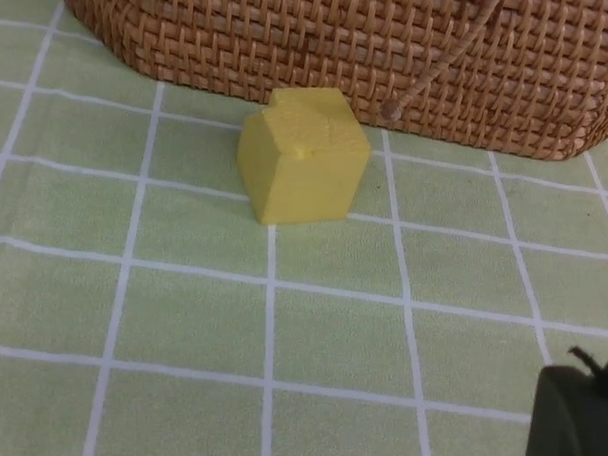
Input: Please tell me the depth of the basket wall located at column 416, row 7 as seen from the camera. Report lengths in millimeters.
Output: 289 mm, roughly.
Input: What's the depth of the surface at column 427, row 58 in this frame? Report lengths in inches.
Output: Looks like 11.9 in.
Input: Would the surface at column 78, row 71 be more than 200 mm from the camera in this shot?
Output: yes
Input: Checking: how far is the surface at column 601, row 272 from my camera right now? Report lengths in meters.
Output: The camera is 0.316 m from the surface at column 601, row 272.
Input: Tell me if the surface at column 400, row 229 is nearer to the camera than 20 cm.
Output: no
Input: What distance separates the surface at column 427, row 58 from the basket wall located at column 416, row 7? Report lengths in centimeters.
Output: Close to 2.2 cm.
